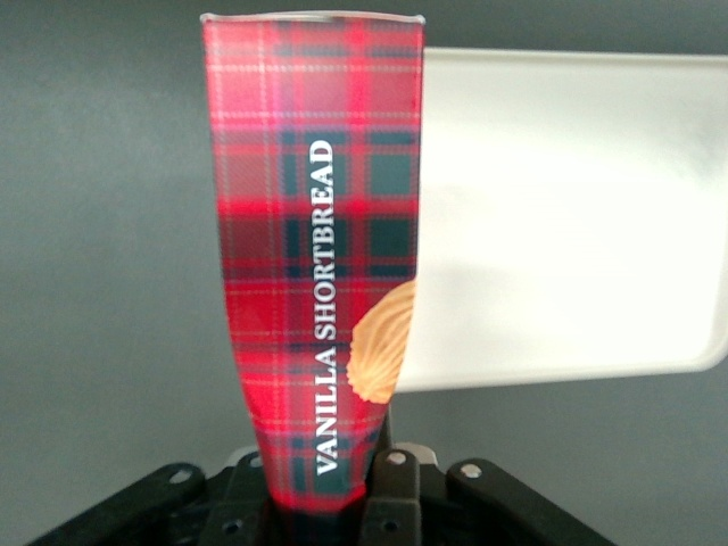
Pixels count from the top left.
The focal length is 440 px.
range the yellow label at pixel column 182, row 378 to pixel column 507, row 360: not in frame
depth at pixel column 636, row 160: 15 inches
